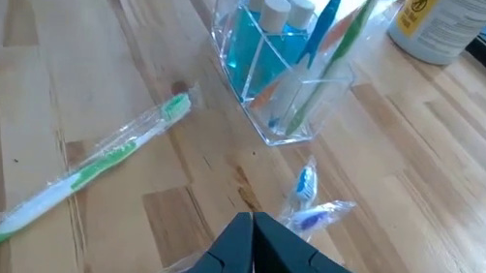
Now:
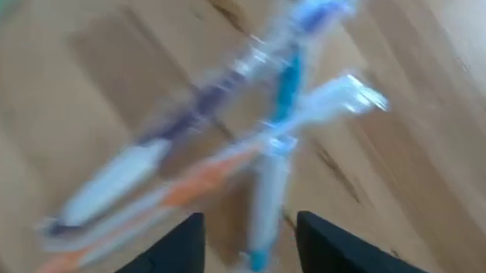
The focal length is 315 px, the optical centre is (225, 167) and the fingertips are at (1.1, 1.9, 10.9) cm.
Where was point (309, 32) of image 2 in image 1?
[303, 229]
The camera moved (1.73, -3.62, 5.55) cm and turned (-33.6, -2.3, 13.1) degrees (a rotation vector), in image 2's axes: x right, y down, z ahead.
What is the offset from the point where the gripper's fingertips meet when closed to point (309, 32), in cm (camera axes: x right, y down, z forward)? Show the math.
Same point in image 1: (303, 229)
Lens distortion: small, but the parallax is too slight for a reliable depth
Estimated depth ≈ 15.3 cm
Right of the camera = (x - centre x) * depth / focal length = (309 - 225) * 15.3 / 315 = 4.1 cm
Down from the camera = (y - centre y) * depth / focal length = (32 - 167) * 15.3 / 315 = -6.6 cm
From the fingertips = (right, down, depth) - fingertips = (4.1, -6.6, 15.3) - (1.1, 1.9, 10.9) = (3.0, -8.5, 4.4) cm
Would the fingertips close on that exact spot? no
